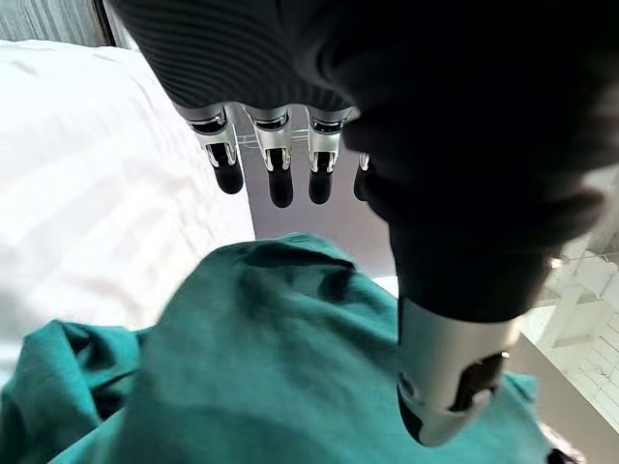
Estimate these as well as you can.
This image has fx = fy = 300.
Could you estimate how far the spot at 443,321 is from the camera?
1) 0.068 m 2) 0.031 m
1
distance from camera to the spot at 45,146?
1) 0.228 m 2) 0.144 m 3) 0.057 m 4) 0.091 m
1
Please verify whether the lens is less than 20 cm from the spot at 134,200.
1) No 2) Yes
1
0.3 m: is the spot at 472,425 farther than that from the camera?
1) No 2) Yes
1
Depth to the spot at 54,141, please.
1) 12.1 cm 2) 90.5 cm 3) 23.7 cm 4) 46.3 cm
3
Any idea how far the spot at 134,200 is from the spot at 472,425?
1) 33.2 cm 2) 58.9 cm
1
